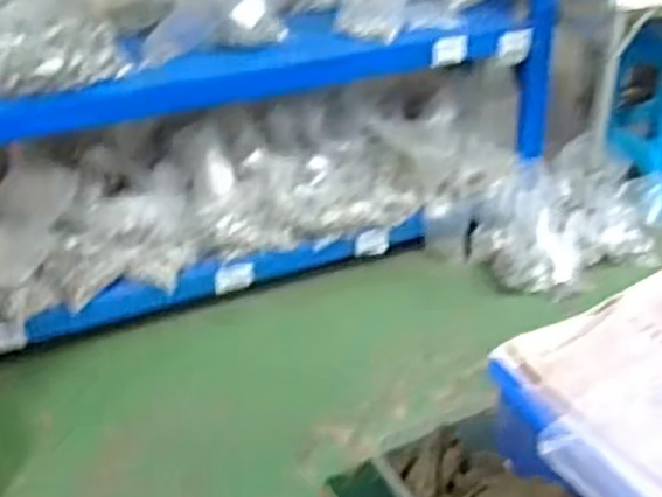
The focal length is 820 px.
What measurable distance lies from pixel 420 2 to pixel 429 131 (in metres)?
0.31

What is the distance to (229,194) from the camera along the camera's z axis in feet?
6.60

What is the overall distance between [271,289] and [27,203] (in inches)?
24.83

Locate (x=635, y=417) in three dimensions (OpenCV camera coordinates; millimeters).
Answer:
(202, 111, 508)

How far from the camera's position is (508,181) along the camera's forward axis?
7.019 feet

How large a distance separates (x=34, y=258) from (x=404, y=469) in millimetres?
1521

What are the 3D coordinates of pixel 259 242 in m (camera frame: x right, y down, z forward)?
(-0.161, -0.004, 2.025)

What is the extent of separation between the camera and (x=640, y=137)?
8.718 ft

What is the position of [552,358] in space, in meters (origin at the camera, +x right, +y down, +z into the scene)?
(0.161, 0.080, 0.571)

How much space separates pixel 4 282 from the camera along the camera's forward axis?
1.87m

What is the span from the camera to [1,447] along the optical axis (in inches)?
66.95

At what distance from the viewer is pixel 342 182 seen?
6.924 feet

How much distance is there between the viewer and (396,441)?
55.1 centimetres

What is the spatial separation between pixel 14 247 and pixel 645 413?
5.338 ft

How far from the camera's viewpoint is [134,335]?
2075mm

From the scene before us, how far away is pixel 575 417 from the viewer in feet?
1.67
